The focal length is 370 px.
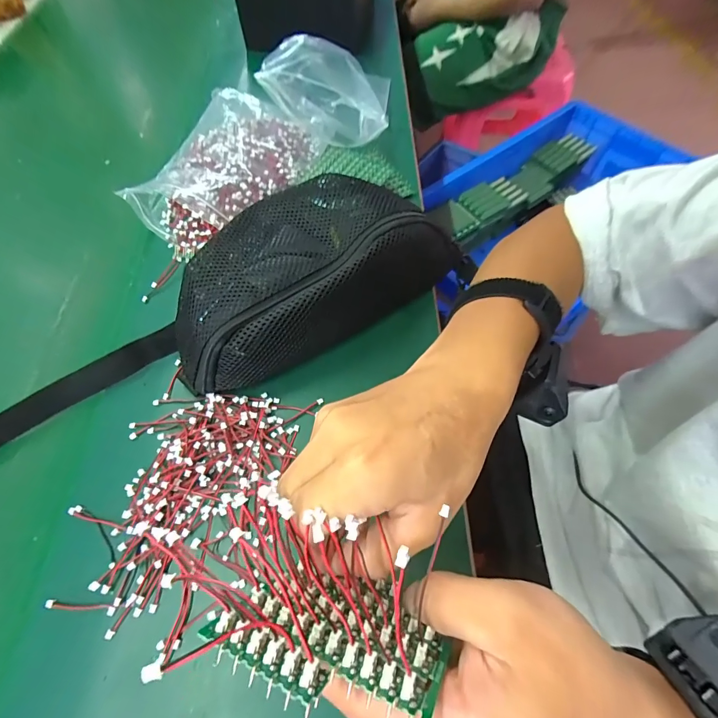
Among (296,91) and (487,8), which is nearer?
(296,91)

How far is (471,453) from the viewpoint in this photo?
16.9cm

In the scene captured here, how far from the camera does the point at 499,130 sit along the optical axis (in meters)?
1.58

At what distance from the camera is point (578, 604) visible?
0.37m

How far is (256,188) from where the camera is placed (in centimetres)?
39.2

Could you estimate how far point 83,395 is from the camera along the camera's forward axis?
315 millimetres

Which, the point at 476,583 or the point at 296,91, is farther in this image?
the point at 296,91

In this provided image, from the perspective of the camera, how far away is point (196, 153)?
428mm

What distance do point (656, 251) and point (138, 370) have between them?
0.40m

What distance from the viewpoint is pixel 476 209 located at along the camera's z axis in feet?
2.73

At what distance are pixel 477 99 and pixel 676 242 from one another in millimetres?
1086

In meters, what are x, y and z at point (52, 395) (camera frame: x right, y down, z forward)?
(-0.258, 0.031, 0.312)

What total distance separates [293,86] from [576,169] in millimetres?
840

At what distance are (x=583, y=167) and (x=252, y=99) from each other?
34.76 inches

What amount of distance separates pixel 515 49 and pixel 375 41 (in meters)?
0.47

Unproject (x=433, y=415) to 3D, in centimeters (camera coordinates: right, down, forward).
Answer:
(3.3, 2.5, 16.6)

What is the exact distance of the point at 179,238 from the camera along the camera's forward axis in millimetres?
395

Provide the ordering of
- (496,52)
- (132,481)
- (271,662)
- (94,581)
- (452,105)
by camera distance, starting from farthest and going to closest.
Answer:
(452,105), (496,52), (132,481), (94,581), (271,662)

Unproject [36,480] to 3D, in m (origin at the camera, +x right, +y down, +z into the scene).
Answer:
(-0.254, 0.096, 0.292)

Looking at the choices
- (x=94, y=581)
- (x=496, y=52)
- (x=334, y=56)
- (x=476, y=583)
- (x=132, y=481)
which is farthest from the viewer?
(x=496, y=52)

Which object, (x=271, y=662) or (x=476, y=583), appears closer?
(x=271, y=662)

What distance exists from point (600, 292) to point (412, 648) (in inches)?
10.57

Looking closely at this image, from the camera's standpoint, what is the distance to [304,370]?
1.062 ft
